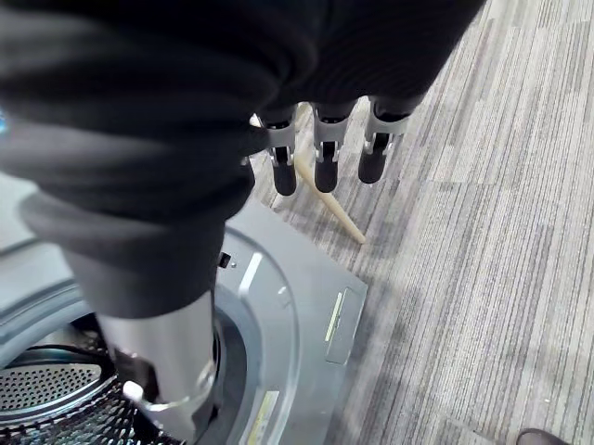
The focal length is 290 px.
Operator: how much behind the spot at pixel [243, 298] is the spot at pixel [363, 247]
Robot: 38.8cm
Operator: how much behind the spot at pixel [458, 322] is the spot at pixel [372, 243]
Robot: 17.3cm
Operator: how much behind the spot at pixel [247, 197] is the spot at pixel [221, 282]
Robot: 28.4cm
